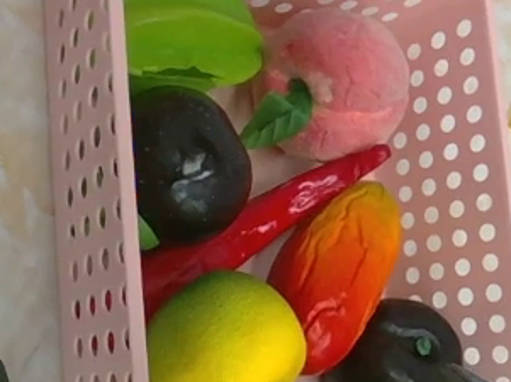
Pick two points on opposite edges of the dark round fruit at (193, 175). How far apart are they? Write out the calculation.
True size ≈ 5.9 cm
Edge pixels: (188, 88), (198, 239)
Size in the image = √((198 − 188)² + (239 − 88)²) = 151 px
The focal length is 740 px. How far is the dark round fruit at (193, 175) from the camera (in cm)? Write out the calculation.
Distance from the camera = focal length × true size ÷ size in the image = 740 × 5.9 ÷ 151 = 28.9 cm
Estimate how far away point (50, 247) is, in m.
0.307
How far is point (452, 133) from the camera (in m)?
0.373
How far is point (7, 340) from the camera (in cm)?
29.3
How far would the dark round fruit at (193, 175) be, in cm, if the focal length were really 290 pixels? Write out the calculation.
Distance from the camera = focal length × true size ÷ size in the image = 290 × 5.9 ÷ 151 = 11.3 cm
